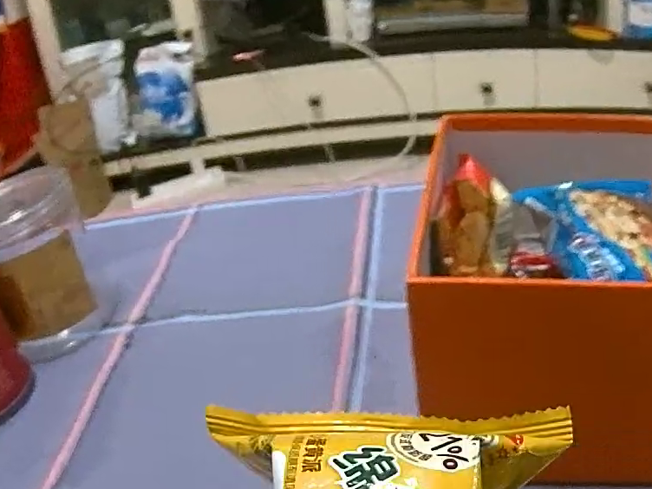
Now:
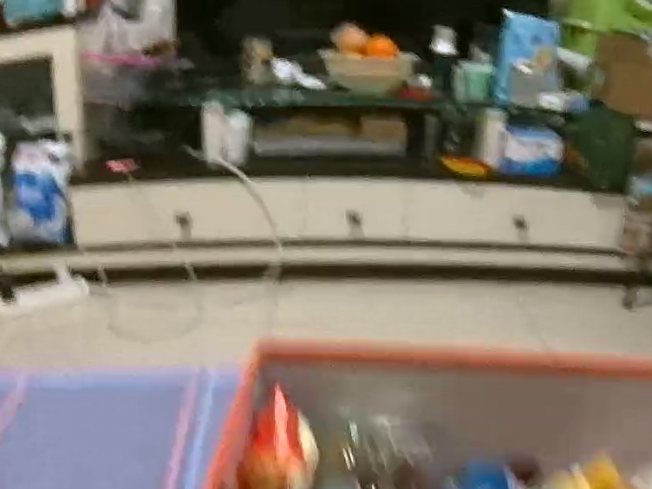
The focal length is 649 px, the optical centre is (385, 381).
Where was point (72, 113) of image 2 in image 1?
[189, 12]
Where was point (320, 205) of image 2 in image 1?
[451, 78]
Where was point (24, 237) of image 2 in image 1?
[153, 134]
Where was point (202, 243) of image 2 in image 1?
[336, 123]
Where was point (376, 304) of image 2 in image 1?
hidden
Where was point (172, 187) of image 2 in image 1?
[302, 71]
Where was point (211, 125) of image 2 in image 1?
[333, 9]
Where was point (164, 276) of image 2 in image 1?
[300, 158]
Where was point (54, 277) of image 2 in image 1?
[188, 169]
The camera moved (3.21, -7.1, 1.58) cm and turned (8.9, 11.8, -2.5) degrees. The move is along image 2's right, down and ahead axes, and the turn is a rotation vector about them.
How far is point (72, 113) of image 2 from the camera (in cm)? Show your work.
In image 1: (189, 12)
Lens distortion: too large to triangulate
Depth by eye: about 135.4 cm
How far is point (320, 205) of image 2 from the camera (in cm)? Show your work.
In image 1: (451, 78)
Lens distortion: too large to triangulate
Depth by eye: about 144.5 cm
